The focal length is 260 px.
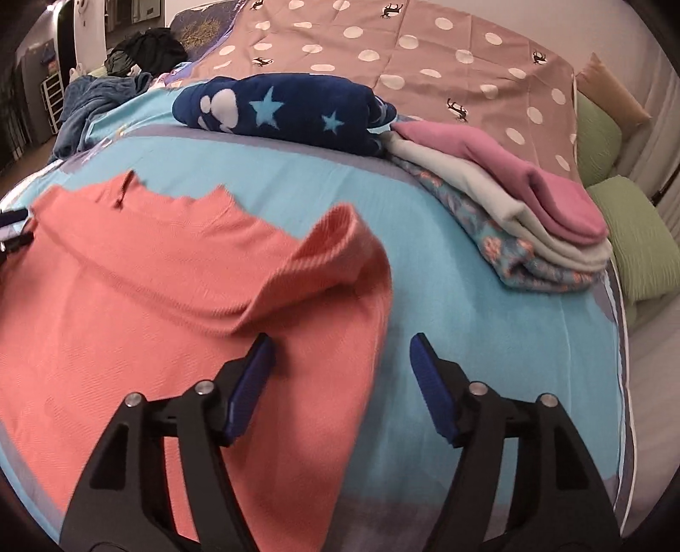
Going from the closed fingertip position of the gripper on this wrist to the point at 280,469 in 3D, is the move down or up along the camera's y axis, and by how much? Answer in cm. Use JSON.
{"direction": "down", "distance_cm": 4.7}

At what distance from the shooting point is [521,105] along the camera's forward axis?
0.582m

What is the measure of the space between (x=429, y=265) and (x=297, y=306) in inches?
3.74

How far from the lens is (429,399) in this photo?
0.086 metres

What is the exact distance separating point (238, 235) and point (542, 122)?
0.973 m

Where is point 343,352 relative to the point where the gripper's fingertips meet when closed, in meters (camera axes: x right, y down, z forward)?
(0.000, 0.003, -0.010)

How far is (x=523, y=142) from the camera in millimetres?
563

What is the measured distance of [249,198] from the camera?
0.619ft

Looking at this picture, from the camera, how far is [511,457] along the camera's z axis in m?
0.099

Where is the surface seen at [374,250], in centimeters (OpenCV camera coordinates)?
(1.6, -1.0, 12.8)

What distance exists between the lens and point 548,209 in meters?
0.146

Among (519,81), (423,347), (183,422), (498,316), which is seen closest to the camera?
(183,422)

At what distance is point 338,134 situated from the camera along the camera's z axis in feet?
0.878

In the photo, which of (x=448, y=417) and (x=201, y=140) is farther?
(x=201, y=140)

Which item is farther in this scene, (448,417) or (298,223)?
(298,223)

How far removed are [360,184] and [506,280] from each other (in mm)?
143

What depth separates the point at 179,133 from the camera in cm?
30.5

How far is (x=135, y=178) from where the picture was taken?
0.597 ft

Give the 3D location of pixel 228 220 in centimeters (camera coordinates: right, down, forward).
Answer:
(-7.9, -3.5, 16.9)

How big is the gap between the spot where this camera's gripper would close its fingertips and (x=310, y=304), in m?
0.025

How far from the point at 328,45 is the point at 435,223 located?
84.9 cm

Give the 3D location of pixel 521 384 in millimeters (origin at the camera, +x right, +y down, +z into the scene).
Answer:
(117, 75, 128)

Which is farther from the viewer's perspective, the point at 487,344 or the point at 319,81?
the point at 319,81

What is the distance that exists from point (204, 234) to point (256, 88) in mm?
240

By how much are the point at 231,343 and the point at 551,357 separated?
0.723ft

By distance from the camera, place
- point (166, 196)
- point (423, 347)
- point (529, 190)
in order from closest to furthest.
point (423, 347), point (529, 190), point (166, 196)

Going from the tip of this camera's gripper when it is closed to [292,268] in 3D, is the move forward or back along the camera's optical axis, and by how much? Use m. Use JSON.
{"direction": "back", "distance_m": 0.022}
